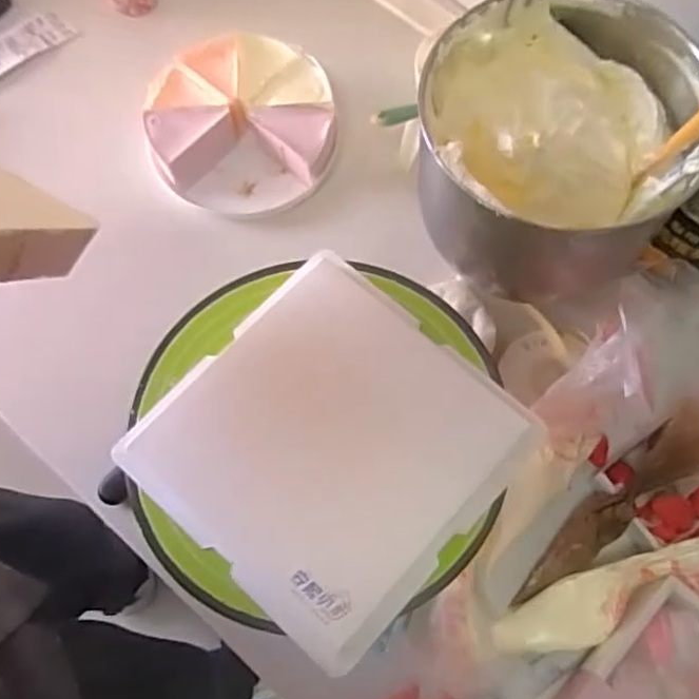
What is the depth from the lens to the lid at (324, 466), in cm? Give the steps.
Edge pixels: (461, 357), (244, 592)
Real size across the view ≈ 24.2 cm
Size in the image = √((461 - 244)² + (592 - 357)²) = 320 px
Focal length ≈ 680 px
Distance from the camera = focal length × real size / size in the image = 680 × 24.2 / 320 = 51.4 cm
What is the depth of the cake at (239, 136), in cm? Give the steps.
Edge pixels: (142, 122), (337, 122)
Real size across the view ≈ 20.9 cm
Size in the image = 337 - 142 = 195 px
Distance from the camera = focal length × real size / size in the image = 680 × 20.9 / 195 = 72.9 cm
